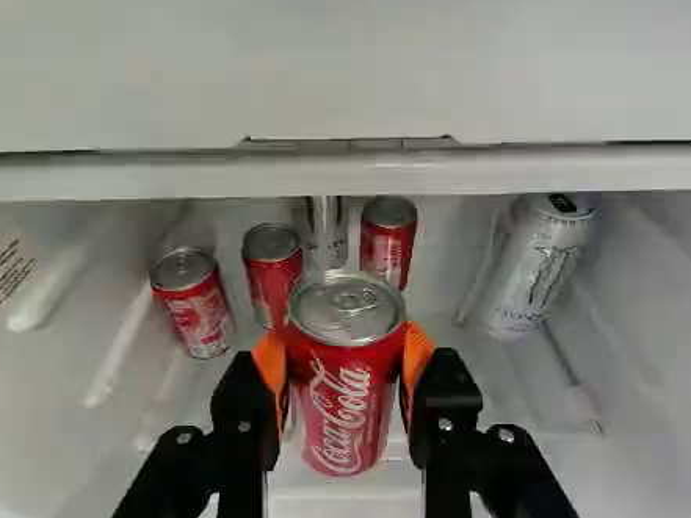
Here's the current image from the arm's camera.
(1) Checking: how far is the spot at (185, 284) from my camera right now, in centimetres?
Solution: The spot at (185, 284) lies at roughly 30.7 cm from the camera.
(2) Estimate how far the spot at (249, 476) lies from the silver can located at (325, 230) in the physical scene. Use centimetres.
Solution: The distance from the silver can located at (325, 230) to the spot at (249, 476) is 27.9 cm.
(3) Judging from the image, how far is the spot at (259, 485) from the spot at (655, 149), in centimetres?
Solution: The direct distance between the spot at (259, 485) and the spot at (655, 149) works out to 19.0 cm.
(4) Point to a white can.
Solution: (539, 265)
